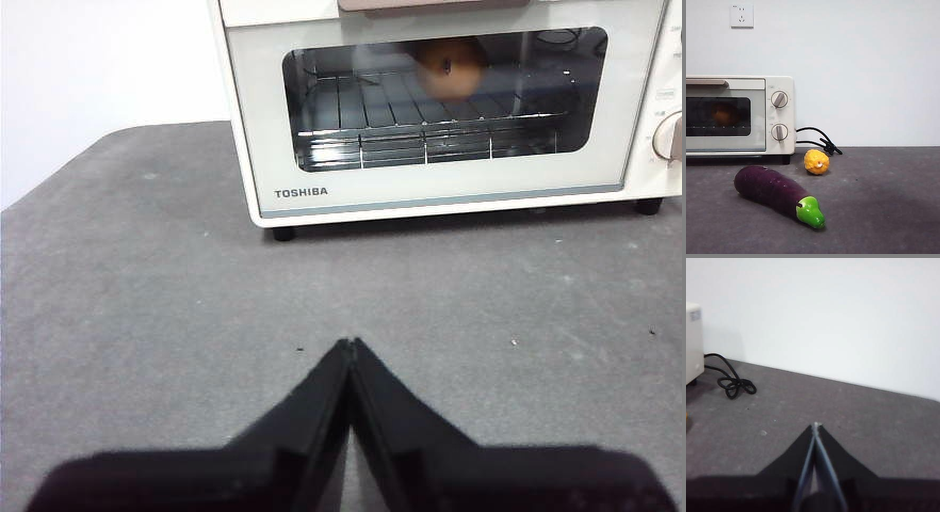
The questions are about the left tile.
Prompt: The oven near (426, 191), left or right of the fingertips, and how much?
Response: 6.2 centimeters to the right.

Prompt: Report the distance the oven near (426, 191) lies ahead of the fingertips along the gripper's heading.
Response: 27.9 centimeters.

